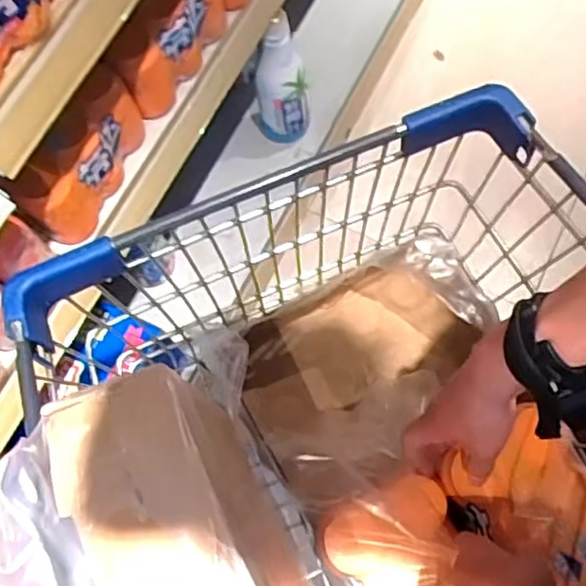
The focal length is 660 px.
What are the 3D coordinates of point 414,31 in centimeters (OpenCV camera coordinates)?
(26.4, -56.8, 143.3)

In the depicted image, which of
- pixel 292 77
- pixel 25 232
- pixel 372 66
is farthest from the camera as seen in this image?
pixel 372 66

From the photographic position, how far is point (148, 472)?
332 mm

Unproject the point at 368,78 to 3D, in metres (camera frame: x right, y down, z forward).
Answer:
(0.161, -0.457, 1.407)

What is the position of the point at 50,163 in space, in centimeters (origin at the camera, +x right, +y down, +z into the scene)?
(-26.8, -14.3, 72.9)

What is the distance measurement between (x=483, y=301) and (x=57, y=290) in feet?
1.293

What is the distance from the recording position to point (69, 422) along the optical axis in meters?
0.341

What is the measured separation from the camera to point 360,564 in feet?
1.901

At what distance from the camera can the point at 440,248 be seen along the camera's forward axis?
65.1 centimetres

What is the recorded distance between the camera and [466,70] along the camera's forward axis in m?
1.569

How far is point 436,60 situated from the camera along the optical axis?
1.512 metres

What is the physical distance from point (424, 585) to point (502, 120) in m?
0.393

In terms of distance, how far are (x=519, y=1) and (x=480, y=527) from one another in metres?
1.303

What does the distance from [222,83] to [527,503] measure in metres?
0.703

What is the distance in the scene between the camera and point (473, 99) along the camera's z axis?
1.564 feet

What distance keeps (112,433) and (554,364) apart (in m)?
0.271

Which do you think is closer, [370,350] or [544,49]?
[370,350]

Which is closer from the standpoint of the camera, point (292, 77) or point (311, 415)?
point (311, 415)

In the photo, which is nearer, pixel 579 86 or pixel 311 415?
pixel 311 415

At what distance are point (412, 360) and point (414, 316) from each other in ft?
0.170

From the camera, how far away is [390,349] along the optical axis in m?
0.749

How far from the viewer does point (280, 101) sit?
1.133 meters

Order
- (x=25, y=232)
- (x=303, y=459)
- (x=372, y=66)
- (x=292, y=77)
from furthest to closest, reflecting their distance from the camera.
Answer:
(x=372, y=66)
(x=292, y=77)
(x=25, y=232)
(x=303, y=459)
